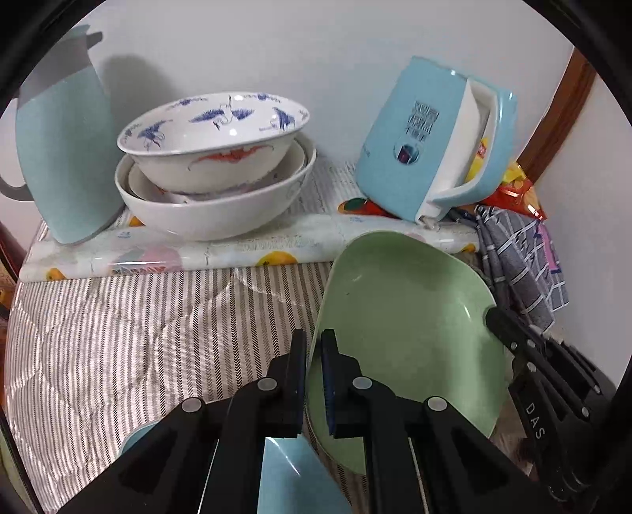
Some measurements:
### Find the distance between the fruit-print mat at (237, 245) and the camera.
roughly 20.2 cm

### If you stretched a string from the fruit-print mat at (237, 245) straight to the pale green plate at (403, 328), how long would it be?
roughly 14.8 cm

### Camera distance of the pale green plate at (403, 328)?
roughly 14.7 cm

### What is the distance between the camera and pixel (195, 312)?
roughly 18.3 cm

